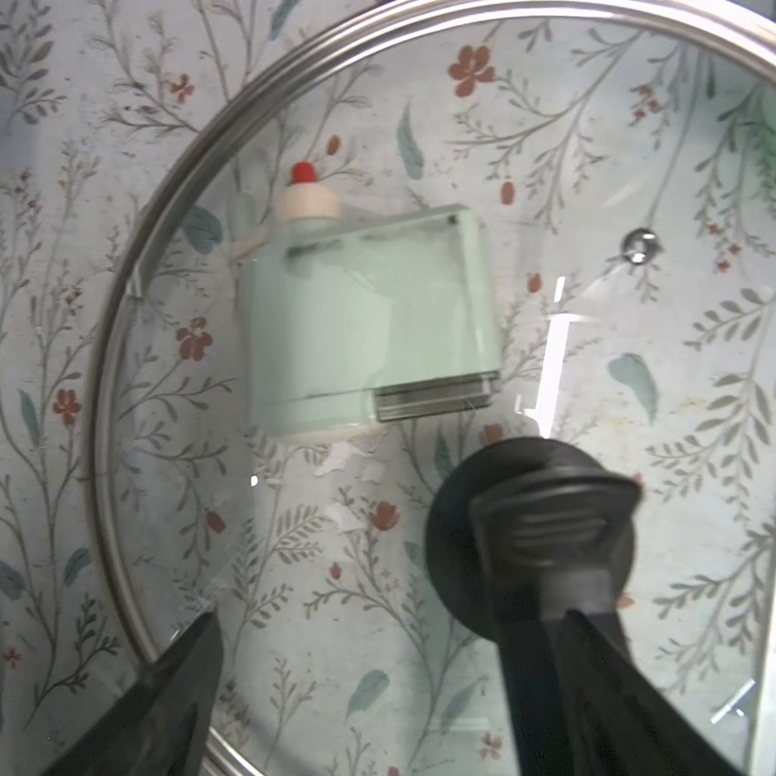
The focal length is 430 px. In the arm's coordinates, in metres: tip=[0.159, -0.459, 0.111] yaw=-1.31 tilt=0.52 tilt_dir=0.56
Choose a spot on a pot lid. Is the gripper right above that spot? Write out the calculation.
Pot lid: at (614, 262)
Going straight down, the gripper lands at: (423, 517)
Error right in the picture ≈ 0.077 m
Error up in the picture ≈ 0.098 m
Picture right, in the arm's axes = (cos(yaw), sin(yaw)) = (cos(-1.31), sin(-1.31)) = (0.258, -0.966)
Picture up, in the arm's axes = (-sin(yaw), cos(yaw)) = (0.966, 0.258)
Move = error right × picture right + error up × picture up = 0.077 × (0.258, -0.966) + 0.098 × (0.966, 0.258) = (0.115, -0.049) m
New position = tip + move = (0.159, -0.459) + (0.115, -0.049) = (0.274, -0.508) m
Distance to move = √(0.115² + (-0.049)²) = 0.125 m
Lined up (within 0.02 m)? 0.125 ≥ 0.02, so no
